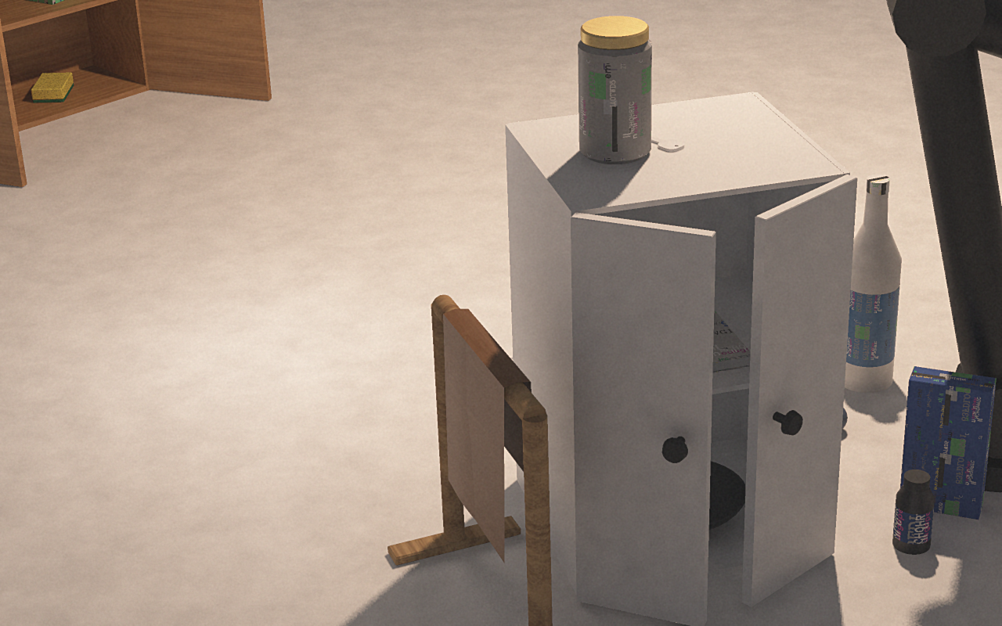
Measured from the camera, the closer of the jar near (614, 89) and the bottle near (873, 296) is the jar.
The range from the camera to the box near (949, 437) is 7.1 feet.
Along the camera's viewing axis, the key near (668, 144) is 6.6 feet out.
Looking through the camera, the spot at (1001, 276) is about 7.1 feet away.
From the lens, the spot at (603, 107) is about 6.4 feet away.
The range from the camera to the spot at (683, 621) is 6.7 feet.
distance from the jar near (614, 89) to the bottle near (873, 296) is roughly 2.1 feet
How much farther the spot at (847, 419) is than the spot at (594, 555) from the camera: 1.1 feet.
